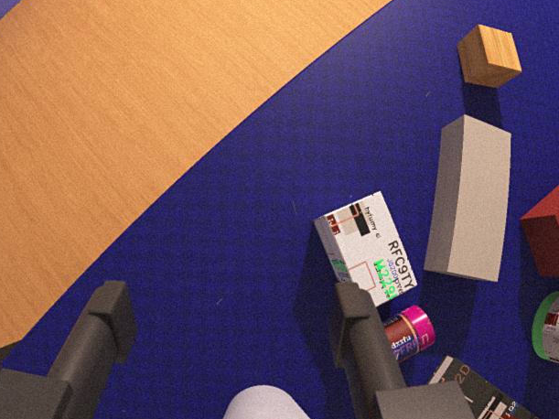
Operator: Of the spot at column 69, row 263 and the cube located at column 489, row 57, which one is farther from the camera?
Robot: The spot at column 69, row 263 is farther.
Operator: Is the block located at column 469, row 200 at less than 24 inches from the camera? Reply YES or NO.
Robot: YES
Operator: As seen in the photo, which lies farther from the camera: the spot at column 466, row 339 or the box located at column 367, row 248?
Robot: Looks like the spot at column 466, row 339.
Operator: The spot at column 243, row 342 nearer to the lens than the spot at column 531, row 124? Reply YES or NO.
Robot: YES
